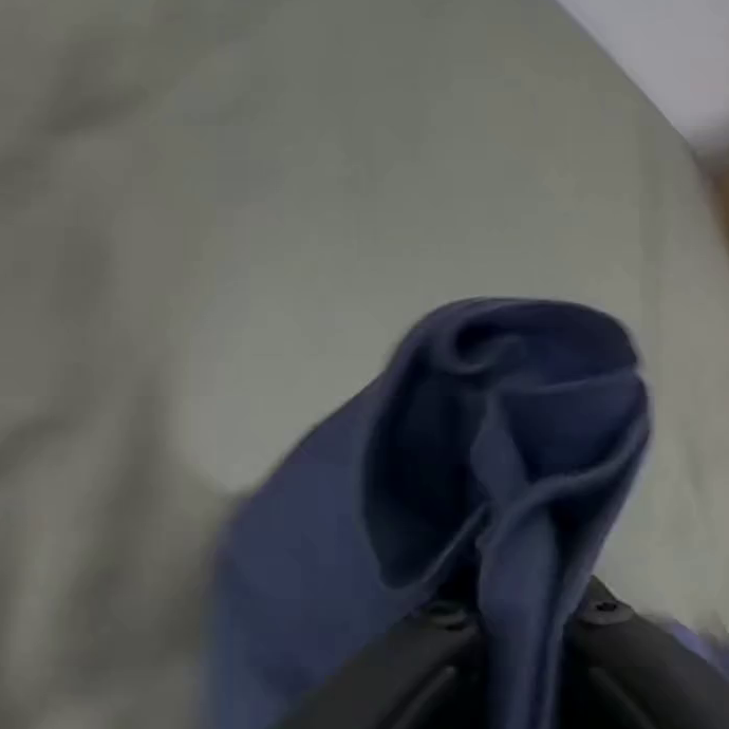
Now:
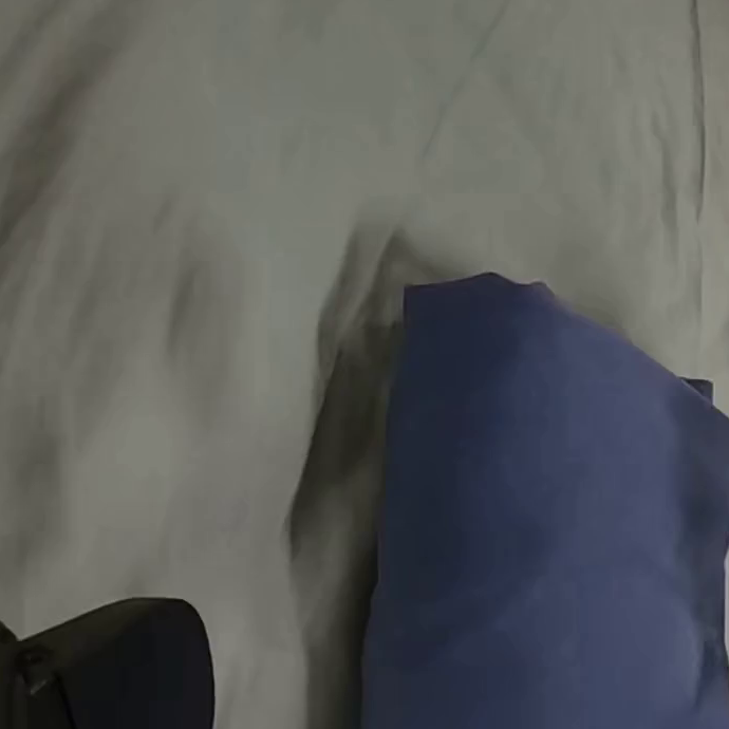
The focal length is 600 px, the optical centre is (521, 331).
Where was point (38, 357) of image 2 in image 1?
[146, 605]
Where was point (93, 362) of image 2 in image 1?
[181, 609]
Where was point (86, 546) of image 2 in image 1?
[178, 721]
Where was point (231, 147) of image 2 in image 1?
[262, 458]
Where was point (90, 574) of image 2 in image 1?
out of view
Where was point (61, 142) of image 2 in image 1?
[149, 461]
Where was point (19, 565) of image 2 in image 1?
out of view
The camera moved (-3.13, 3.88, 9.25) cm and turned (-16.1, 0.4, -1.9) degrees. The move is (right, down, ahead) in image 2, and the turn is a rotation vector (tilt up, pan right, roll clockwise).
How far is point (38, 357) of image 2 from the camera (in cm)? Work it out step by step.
Same point in image 1: (146, 605)
Lens distortion: too large to triangulate
Estimated depth: about 11.6 cm
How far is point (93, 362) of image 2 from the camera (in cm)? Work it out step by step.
Same point in image 1: (181, 609)
Lens distortion: too large to triangulate
Estimated depth: about 12.7 cm
